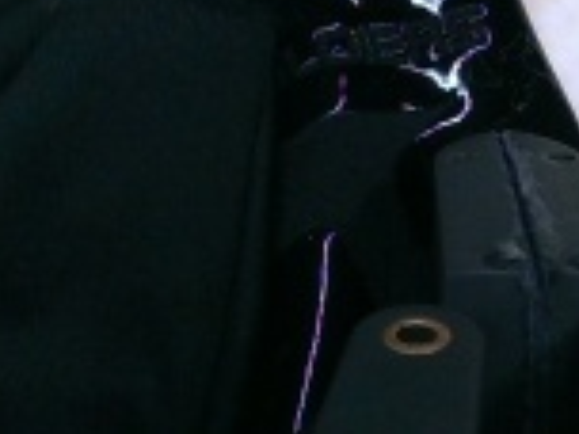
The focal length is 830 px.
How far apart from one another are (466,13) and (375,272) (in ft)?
0.124

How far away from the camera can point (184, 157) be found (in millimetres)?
103

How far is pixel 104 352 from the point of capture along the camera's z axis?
0.098m

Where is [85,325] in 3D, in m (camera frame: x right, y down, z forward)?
(-0.022, 0.012, 0.100)

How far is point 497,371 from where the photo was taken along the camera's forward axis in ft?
0.252

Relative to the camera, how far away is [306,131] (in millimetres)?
104

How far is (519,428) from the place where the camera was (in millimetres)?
77

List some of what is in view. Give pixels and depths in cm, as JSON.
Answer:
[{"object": "black fingerless glove", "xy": [97, 196], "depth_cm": 10.4}]

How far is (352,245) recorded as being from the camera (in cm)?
9.6

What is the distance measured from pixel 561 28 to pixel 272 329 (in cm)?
6.9

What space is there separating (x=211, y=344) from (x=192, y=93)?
0.106 ft

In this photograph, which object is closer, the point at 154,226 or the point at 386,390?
the point at 386,390

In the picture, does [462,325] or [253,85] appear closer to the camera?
[462,325]

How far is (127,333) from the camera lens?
0.322 feet

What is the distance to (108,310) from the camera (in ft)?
0.327

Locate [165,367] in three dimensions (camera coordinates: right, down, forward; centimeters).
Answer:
(-1.3, 1.6, 9.6)
